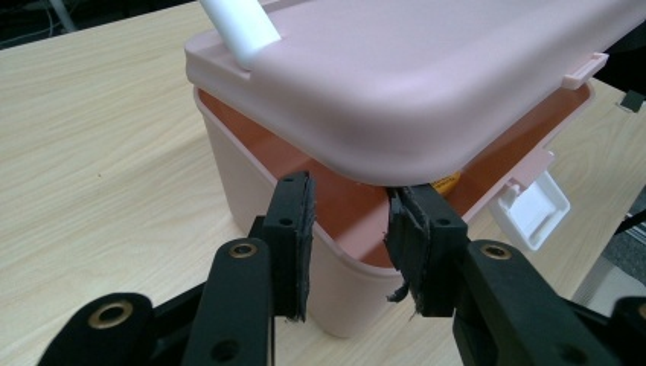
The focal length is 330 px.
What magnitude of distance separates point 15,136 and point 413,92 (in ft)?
1.294

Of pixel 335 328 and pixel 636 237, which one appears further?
pixel 636 237

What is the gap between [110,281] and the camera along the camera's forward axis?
0.240m

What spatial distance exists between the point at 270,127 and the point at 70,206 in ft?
0.805

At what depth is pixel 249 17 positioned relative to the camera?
4.52 inches

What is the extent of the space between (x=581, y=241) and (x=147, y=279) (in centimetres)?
36.3

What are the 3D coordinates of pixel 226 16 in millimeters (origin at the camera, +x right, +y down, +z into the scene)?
(-33, -58, 114)

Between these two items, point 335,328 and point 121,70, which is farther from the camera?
point 121,70

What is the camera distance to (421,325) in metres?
0.238

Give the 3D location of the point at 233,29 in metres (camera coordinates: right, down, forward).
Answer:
(-0.031, -0.054, 0.116)

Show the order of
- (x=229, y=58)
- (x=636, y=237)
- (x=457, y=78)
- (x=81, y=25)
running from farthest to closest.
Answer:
(x=81, y=25)
(x=636, y=237)
(x=229, y=58)
(x=457, y=78)

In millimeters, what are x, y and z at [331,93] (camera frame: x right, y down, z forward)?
(2, -25, 92)

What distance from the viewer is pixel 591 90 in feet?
0.684

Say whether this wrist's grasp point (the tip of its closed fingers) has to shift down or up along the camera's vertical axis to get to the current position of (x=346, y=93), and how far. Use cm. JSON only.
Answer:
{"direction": "up", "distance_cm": 3.2}

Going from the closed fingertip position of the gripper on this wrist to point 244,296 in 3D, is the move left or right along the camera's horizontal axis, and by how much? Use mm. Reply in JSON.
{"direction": "left", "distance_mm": 23}

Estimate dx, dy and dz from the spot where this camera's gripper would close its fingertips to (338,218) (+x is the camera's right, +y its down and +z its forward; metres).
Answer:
(0.004, 0.023, 0.171)

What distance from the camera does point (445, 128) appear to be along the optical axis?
8.9 centimetres

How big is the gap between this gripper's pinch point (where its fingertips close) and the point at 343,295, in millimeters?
67

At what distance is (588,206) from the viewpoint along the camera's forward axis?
316 mm

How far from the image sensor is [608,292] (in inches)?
13.27

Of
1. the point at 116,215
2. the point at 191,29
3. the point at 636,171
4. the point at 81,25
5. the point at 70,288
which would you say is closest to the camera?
the point at 70,288

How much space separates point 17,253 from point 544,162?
358mm

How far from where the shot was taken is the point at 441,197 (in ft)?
0.287

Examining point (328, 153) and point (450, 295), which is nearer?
point (450, 295)

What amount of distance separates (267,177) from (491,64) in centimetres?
10.2

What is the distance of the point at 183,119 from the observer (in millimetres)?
347

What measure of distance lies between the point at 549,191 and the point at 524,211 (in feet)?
0.079
